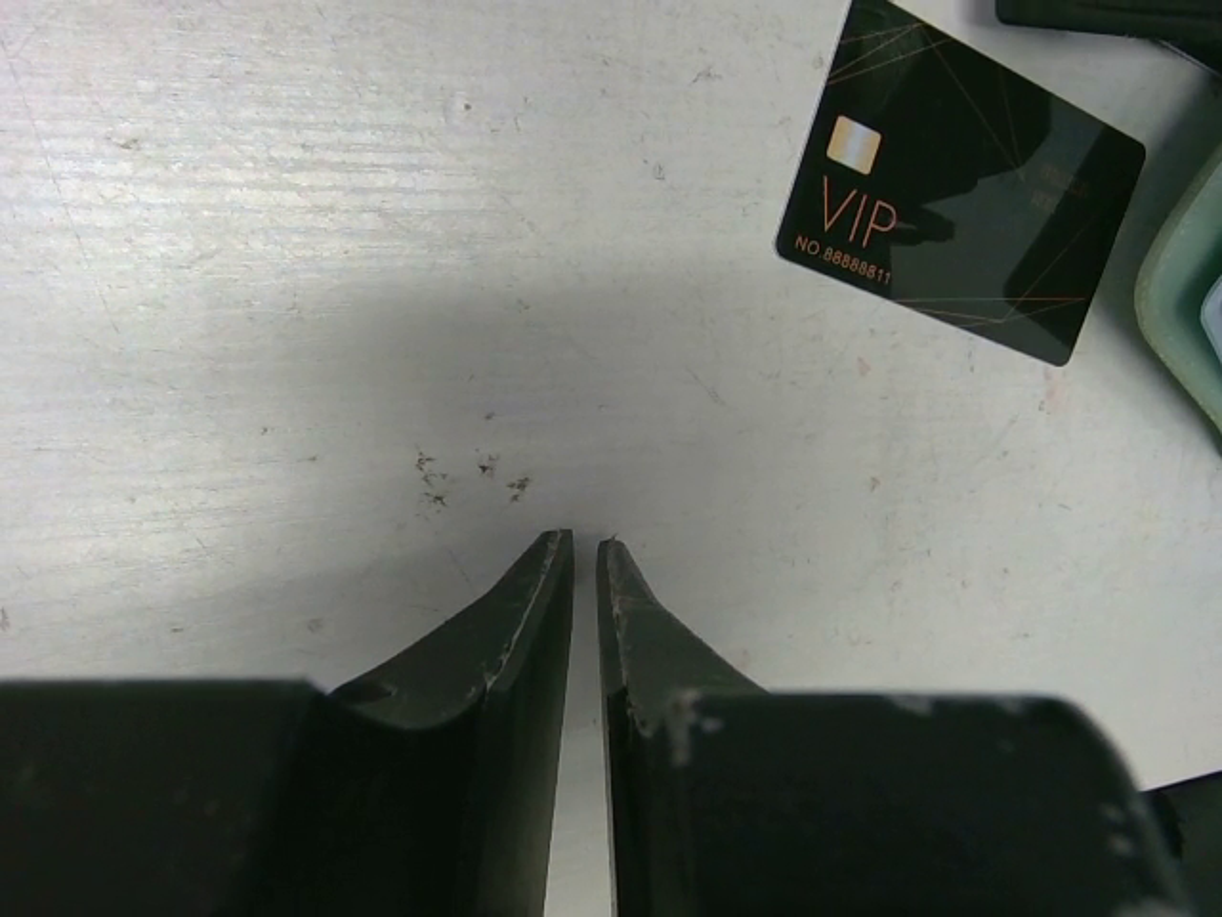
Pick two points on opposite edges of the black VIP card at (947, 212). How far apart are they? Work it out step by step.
Actual size ~ 5.3 cm
Endpoints: (911, 306), (1004, 69)
Size in the image = sqrt((1004 - 911)**2 + (306 - 69)**2) = 255 px
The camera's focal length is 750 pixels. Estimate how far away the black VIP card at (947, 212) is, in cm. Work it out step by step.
Distance from the camera = focal length * actual size / size in the image = 750 * 5.3 / 255 = 15.6 cm
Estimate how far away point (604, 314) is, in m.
0.144
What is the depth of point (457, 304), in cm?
13.6
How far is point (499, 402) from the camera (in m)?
0.142
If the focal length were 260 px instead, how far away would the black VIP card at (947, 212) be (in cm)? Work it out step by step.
Distance from the camera = focal length * actual size / size in the image = 260 * 5.3 / 255 = 5.4 cm
